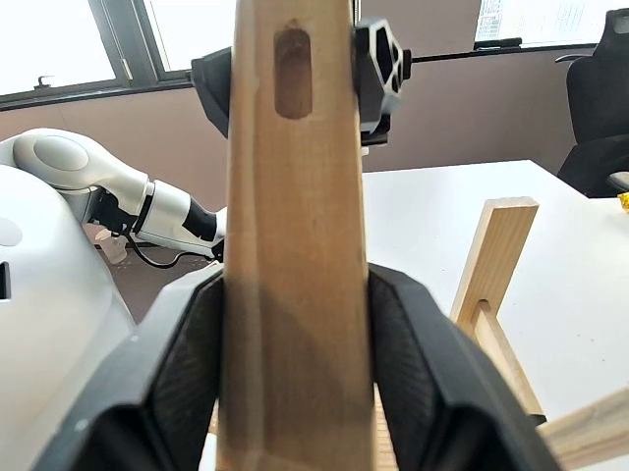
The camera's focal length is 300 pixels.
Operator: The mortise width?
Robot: 1.2 centimetres
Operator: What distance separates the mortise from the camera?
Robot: 9.4 centimetres
